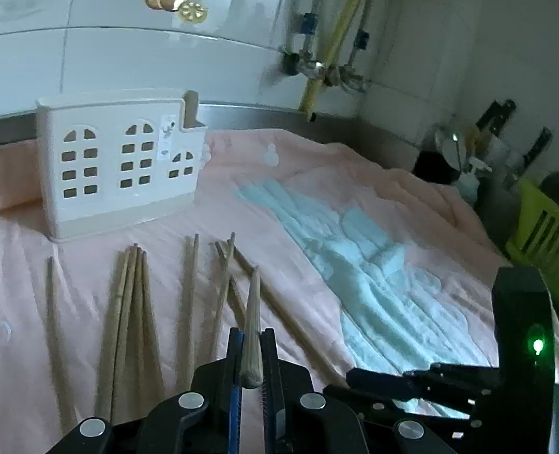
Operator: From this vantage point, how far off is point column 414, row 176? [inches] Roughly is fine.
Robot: 24 inches.
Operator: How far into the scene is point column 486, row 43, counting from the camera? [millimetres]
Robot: 625 millimetres.
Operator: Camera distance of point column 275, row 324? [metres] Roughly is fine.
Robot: 0.26 metres.
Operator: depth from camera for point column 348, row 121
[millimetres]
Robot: 713 millimetres.
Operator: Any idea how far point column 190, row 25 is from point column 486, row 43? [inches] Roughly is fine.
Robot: 30 inches.
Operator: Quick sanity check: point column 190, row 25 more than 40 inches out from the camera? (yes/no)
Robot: No.
